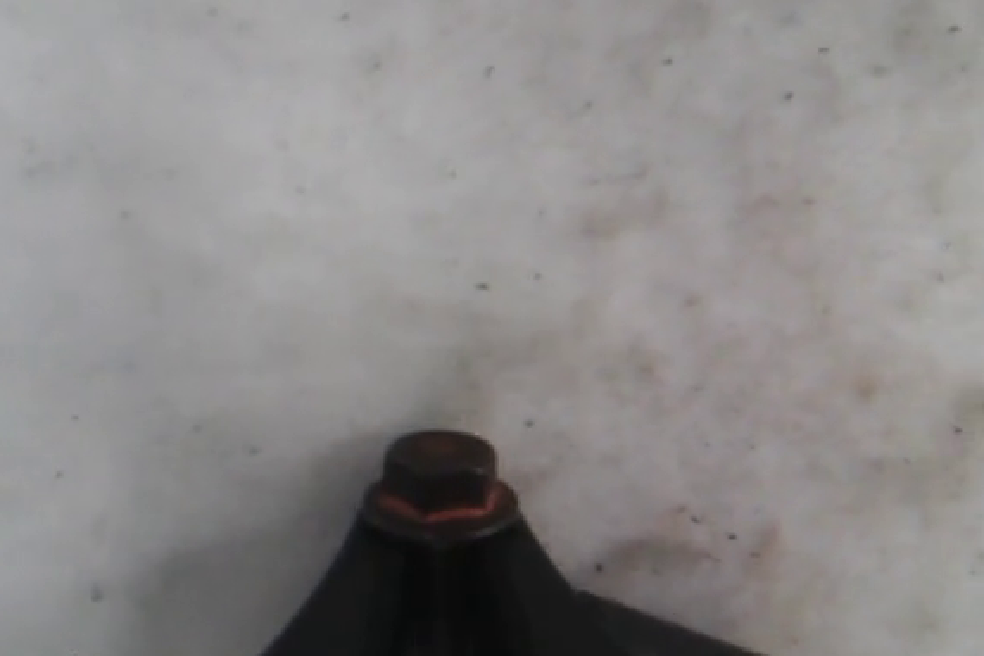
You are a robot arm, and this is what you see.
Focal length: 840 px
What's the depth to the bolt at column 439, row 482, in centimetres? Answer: about 10.7 centimetres
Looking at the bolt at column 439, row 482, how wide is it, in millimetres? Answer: about 18 millimetres
